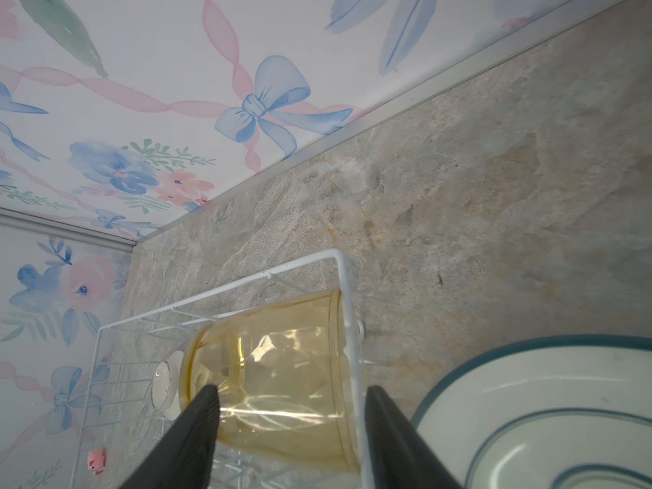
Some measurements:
Question: Find the distance between the surface at (493, 403) and the camera. Tell me briefly.
Answer: Depth: 16 centimetres.

Question: Which is the more faraway one, the surface at (144, 348) or the surface at (567, 231)? Answer in a sentence.
Answer: The surface at (144, 348) is the more distant one.

Question: Tell me how much more distant the surface at (617, 158) is than the surface at (547, 375). Answer in a sentence.
Answer: The surface at (617, 158) is 4 centimetres farther back.

Question: From the camera's viewpoint, is the surface at (598, 182) closer in than the surface at (3, 324)?
Answer: yes

Question: Estimate the real-world distance between the surface at (3, 324) and the surface at (567, 231). Tell me briefly.
Answer: Approximately 97 centimetres.

Question: I'm wondering how far the surface at (547, 375) is from the surface at (493, 403). Tell me briefly.
Answer: Looks like 3 centimetres.

